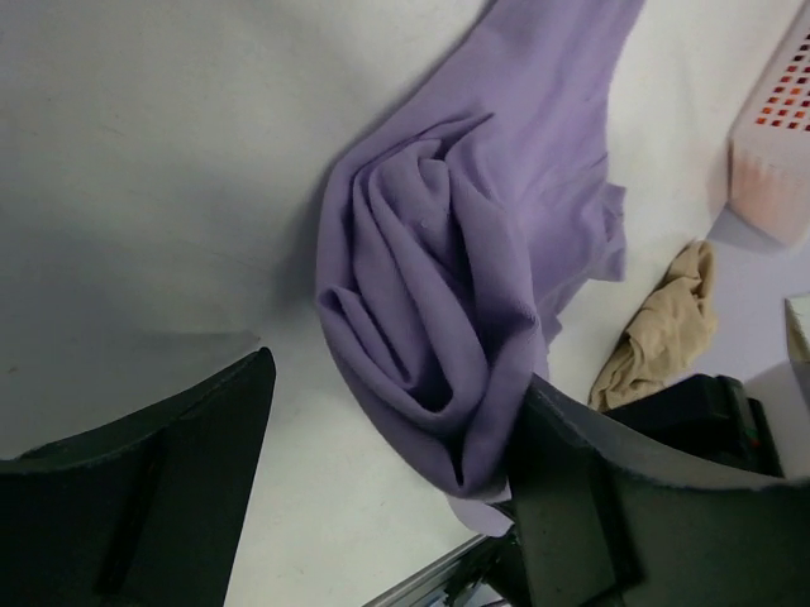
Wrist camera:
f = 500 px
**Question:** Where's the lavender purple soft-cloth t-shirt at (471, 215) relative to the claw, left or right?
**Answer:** Right

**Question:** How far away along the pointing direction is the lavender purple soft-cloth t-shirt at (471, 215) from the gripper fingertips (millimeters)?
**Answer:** Roughly 30 mm

